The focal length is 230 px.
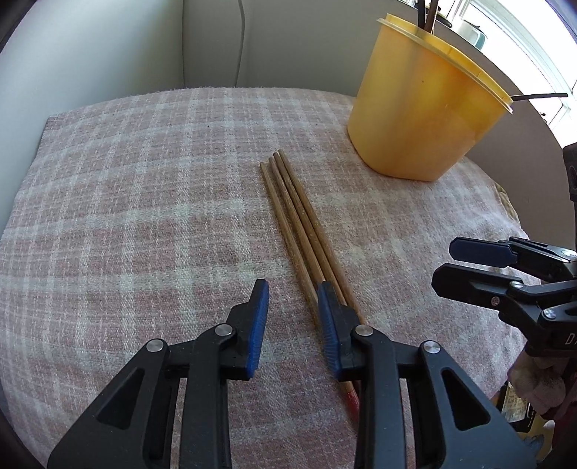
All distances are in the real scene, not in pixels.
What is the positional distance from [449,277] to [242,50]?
558 mm

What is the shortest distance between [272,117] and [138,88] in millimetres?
358

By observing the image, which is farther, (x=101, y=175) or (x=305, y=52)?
(x=305, y=52)

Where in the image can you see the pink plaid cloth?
[142,217]

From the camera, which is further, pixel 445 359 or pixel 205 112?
pixel 205 112

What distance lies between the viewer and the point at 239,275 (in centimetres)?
14.6

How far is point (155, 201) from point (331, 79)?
0.434 m

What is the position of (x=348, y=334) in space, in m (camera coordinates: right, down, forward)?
(0.023, 0.038, 0.078)

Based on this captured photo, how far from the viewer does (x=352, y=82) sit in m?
0.388

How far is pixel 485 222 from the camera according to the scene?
0.781ft

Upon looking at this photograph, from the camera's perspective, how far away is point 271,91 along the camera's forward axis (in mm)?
267

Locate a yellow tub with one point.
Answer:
(419, 114)

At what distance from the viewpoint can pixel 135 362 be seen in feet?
0.177

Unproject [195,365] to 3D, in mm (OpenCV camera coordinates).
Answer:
(-29, 41, 59)

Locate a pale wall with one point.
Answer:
(105,51)

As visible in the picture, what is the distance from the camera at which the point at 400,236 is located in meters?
0.188

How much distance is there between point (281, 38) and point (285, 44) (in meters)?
0.017

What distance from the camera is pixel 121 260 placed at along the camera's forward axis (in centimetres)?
13.1

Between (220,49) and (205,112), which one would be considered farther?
(220,49)

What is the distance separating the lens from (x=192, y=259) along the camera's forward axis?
14.4cm
